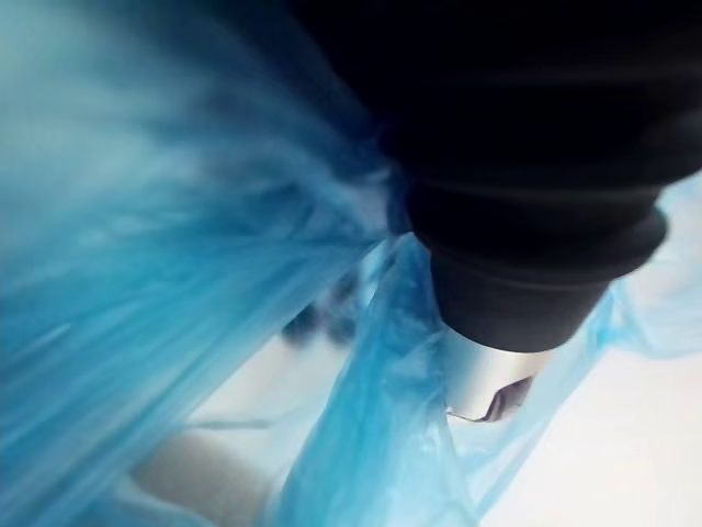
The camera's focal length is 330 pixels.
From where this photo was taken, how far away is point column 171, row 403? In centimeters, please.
roughly 11.1 centimeters

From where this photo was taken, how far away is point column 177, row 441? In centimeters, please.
roughly 11.5 centimeters

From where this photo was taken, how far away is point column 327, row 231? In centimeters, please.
roughly 12.9 centimeters

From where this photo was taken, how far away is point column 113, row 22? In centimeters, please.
roughly 13.3 centimeters

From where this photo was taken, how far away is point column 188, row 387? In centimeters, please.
roughly 11.3 centimeters

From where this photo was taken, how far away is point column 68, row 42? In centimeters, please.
roughly 12.6 centimeters

